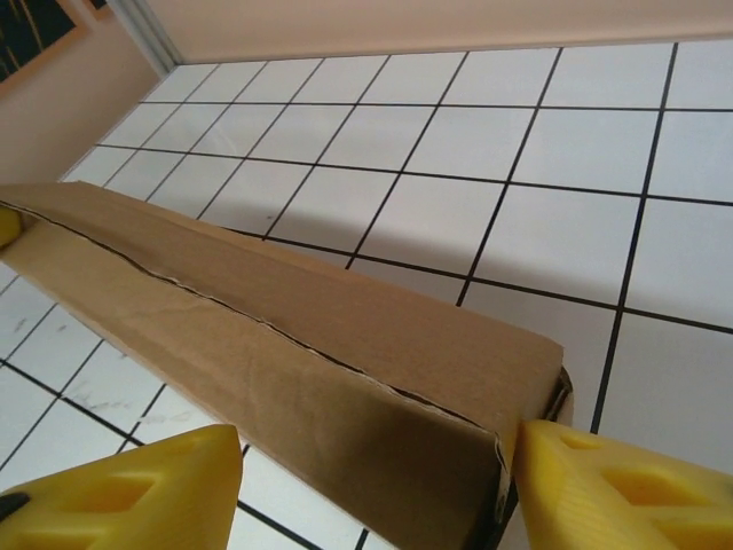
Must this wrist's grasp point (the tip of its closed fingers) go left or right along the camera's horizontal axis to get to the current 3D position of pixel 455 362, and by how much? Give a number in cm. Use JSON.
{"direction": "right", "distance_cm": 2.1}

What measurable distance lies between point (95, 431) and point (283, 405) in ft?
1.015

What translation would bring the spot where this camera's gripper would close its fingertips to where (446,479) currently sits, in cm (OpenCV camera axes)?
(1.5, 0.9, 0.6)

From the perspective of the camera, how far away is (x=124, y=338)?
160 millimetres

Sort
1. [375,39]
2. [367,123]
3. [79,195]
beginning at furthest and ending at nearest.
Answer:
[375,39]
[367,123]
[79,195]

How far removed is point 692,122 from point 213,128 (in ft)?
1.682

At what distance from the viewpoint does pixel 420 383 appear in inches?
4.32

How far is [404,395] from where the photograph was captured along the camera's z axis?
0.356 feet

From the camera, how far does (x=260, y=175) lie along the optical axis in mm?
487

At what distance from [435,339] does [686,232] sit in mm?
268

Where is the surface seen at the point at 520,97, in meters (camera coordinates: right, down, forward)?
(0.149, -0.175, 0.434)

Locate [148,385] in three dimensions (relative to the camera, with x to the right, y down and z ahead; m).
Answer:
(-0.176, 0.085, 0.363)

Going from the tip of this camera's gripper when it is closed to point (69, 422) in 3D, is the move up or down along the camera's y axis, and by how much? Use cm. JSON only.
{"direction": "down", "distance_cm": 8.2}

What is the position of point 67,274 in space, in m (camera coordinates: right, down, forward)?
(-0.132, -0.002, 0.198)

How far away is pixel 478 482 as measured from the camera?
0.315ft

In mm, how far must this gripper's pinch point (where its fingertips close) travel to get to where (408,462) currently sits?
15

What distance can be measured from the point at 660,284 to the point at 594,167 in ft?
0.381

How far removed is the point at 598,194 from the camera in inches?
13.42

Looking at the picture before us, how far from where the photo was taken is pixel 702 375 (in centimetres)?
24.8

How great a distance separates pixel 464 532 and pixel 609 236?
0.924 ft

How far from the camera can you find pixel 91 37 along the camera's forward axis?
689 mm

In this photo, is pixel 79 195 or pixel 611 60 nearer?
pixel 79 195

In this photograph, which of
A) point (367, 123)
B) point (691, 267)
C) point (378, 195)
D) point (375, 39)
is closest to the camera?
point (691, 267)

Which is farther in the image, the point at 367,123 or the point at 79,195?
the point at 367,123

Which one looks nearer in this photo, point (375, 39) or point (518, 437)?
point (518, 437)

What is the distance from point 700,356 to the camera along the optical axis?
0.254 m

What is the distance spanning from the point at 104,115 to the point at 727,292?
2.704ft
